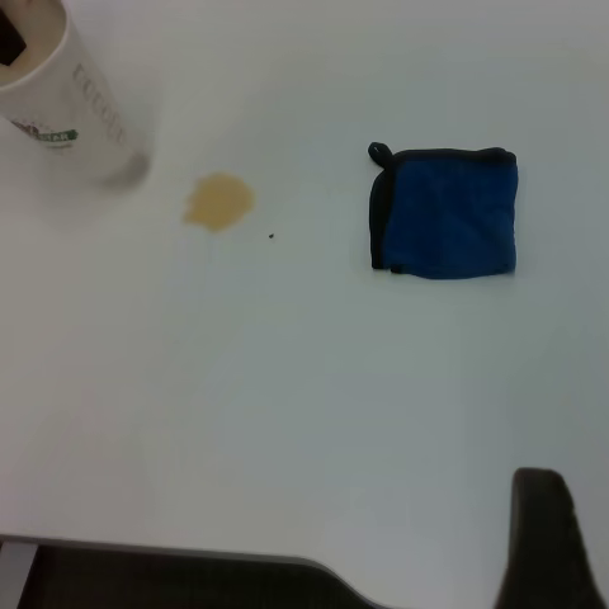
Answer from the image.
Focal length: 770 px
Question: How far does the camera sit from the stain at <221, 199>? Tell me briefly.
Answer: Maybe 60.9 cm.

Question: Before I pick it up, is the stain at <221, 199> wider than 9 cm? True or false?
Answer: False.

